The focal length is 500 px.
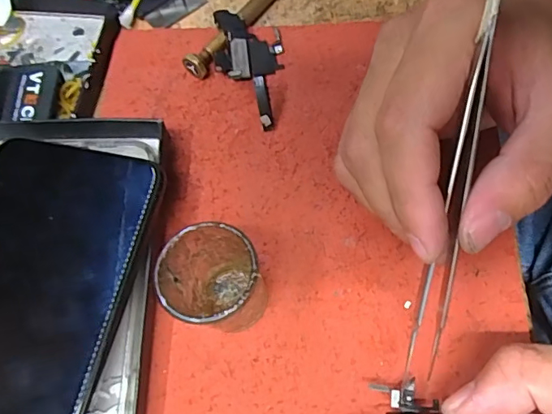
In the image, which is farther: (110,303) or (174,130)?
(174,130)

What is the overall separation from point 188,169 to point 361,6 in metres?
0.140

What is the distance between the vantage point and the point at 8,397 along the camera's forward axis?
193 millimetres

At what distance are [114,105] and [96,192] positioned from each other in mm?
71

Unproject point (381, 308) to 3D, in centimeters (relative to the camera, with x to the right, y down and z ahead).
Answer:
(4.6, 4.4, 21.3)

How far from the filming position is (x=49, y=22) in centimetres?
30.2

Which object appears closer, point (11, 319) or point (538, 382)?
point (538, 382)

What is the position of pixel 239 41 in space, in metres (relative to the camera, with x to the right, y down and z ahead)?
(-0.019, -0.089, 0.271)

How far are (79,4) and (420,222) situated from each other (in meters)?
0.238

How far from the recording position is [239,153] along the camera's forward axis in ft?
0.832

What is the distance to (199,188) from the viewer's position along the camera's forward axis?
249 mm

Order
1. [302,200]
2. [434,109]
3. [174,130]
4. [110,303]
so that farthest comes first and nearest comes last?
[174,130]
[302,200]
[110,303]
[434,109]

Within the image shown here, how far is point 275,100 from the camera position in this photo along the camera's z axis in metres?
0.261

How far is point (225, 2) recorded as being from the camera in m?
0.301

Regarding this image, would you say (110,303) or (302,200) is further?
(302,200)

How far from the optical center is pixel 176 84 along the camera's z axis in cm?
27.5

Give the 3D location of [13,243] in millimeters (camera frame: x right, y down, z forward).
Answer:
(-104, 14, 213)

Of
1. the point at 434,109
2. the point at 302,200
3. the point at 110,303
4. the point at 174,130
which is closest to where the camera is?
the point at 434,109

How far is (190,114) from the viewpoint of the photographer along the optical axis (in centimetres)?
26.6

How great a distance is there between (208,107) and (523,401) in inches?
7.79

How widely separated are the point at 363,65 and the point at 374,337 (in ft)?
0.467

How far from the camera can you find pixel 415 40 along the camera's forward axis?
6.40 inches

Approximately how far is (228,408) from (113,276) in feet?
0.231
